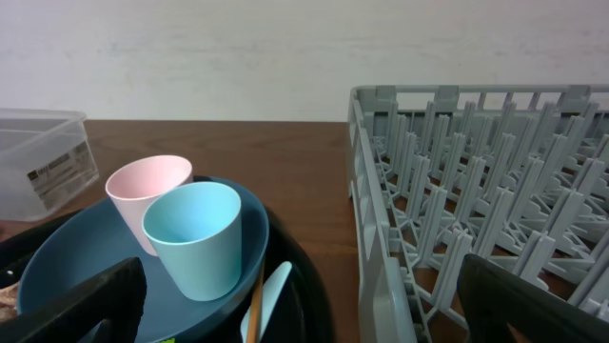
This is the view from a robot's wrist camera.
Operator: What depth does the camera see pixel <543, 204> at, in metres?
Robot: It's roughly 0.343 m from the lens.
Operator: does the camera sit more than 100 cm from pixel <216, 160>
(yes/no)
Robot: No
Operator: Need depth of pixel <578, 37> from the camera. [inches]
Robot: Roughly 19.2 in.
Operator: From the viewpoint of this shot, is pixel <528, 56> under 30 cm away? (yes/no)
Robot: No
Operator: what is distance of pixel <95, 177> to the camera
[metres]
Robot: Estimated at 0.446 m.
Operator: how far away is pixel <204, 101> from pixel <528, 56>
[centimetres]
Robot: 57.9 cm
